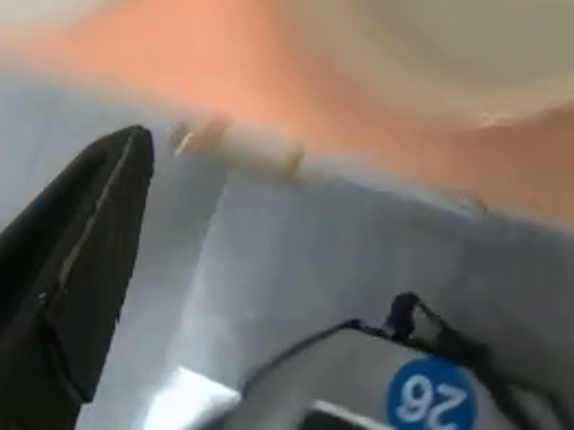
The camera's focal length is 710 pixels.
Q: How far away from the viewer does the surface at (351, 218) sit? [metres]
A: 1.023 metres
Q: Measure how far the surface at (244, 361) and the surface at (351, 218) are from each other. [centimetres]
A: 28.2 centimetres
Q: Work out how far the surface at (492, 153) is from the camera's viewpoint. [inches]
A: 8.1 inches
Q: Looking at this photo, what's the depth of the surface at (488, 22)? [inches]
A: 8.2 inches
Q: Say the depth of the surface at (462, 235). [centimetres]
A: 94.7 centimetres
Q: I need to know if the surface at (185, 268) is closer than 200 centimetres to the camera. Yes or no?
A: yes
